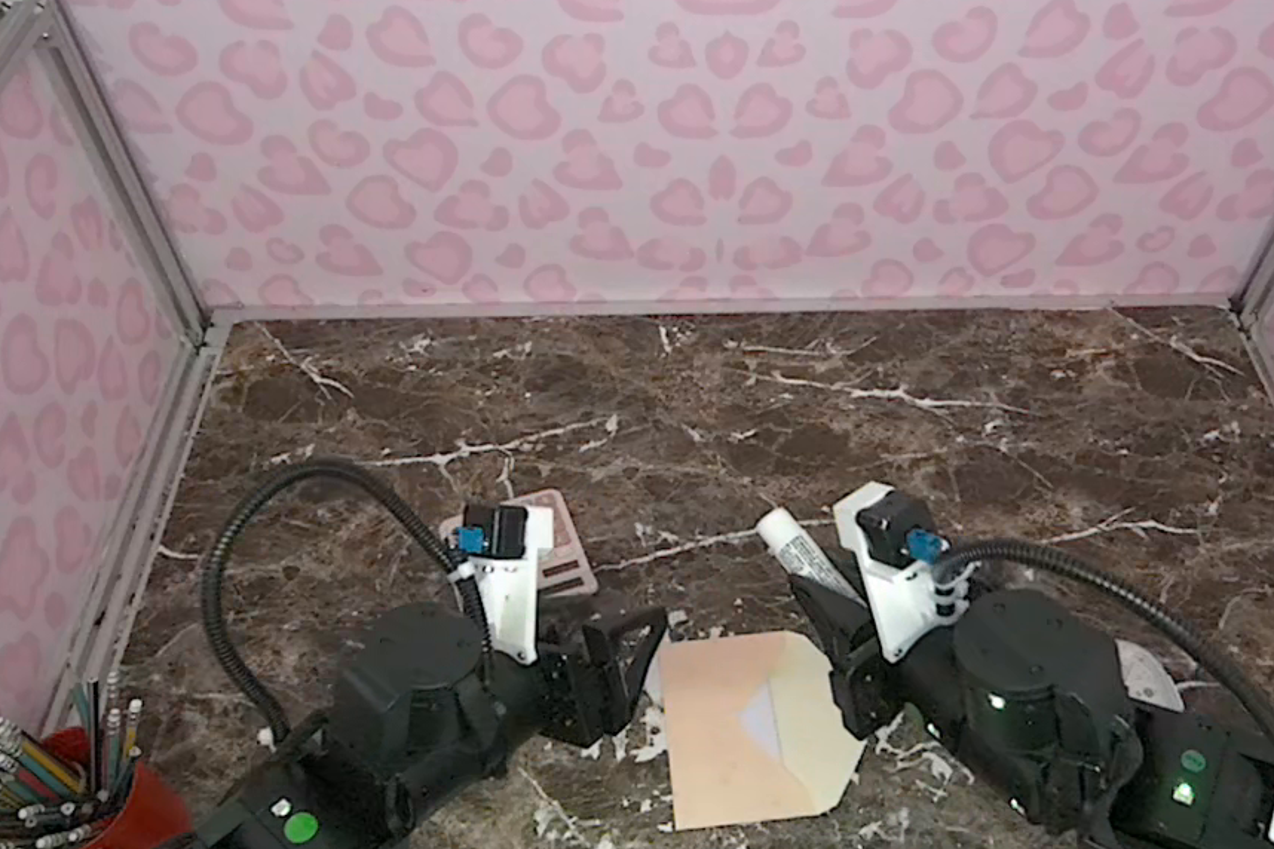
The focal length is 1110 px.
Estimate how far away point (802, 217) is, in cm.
117.6
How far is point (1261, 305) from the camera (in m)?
1.25
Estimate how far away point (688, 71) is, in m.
1.05
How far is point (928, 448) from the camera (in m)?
1.11
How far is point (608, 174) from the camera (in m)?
1.14
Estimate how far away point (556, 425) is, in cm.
113.6
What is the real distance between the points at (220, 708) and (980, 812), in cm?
63.3
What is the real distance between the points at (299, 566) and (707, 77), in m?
0.60
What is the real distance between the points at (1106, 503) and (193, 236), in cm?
98.2
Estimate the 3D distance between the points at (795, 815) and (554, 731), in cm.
30.4
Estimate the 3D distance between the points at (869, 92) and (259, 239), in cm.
65.9
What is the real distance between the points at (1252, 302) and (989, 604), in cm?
89.4
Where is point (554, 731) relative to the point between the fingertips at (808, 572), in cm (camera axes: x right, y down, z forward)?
-15.7, 8.7, -5.0
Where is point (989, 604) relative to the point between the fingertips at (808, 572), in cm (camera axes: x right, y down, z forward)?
6.5, -1.1, -17.5
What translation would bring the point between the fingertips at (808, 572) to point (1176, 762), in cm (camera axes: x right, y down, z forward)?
15.0, 6.2, -18.4
